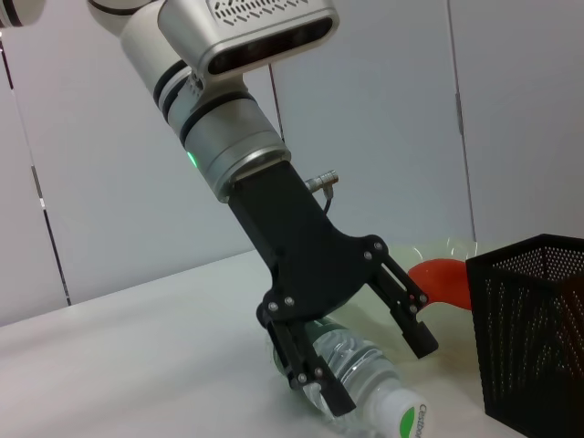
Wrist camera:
1. depth of the surface at (x=140, y=334)
Tell me briefly.
The surface at (x=140, y=334) sits about 65.2 cm away.
2. Estimate the camera's range to the surface at (x=120, y=267). Tell me briefly.
Maybe 88.4 cm.
3. Find the distance between the surface at (x=342, y=339) and the camera. Tell me briefly.
39.4 cm.
4. Along the viewing direction, how far away is the surface at (x=8, y=244)? Tell me briefly.
Somewhere near 81.1 cm.
